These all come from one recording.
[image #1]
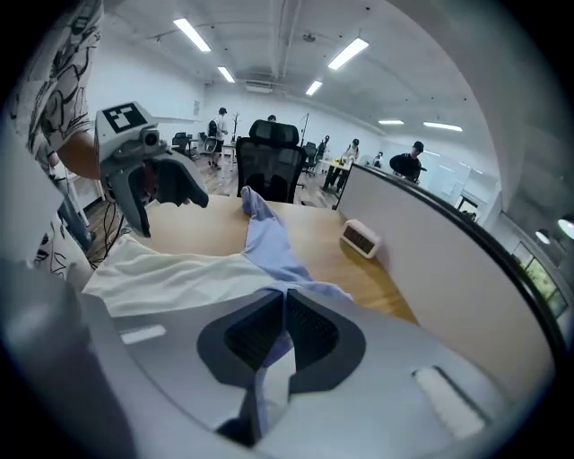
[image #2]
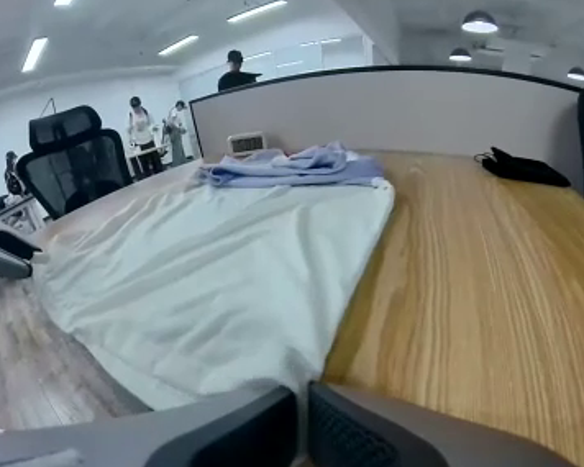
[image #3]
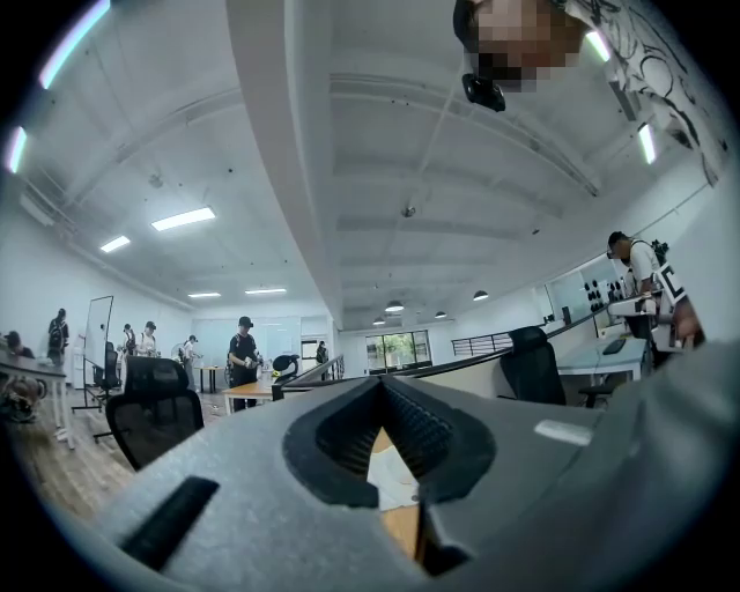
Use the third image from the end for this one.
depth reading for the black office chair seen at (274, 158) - 948 millimeters.
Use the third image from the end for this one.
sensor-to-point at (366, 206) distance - 485 millimeters.
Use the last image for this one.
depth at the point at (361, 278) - 5236 millimeters.
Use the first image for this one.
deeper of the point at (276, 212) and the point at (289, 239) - The point at (276, 212).
